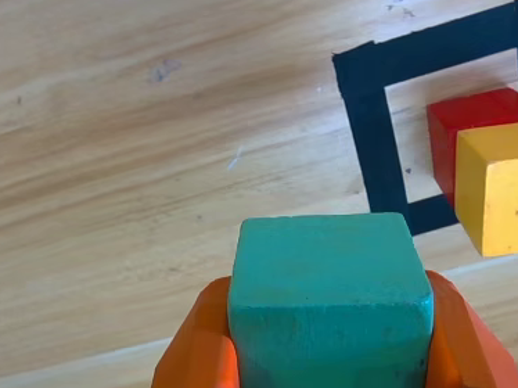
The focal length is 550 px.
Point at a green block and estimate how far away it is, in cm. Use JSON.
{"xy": [330, 301], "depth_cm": 10.9}
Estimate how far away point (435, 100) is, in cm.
26.0
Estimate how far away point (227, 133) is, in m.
0.27
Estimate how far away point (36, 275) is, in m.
0.31
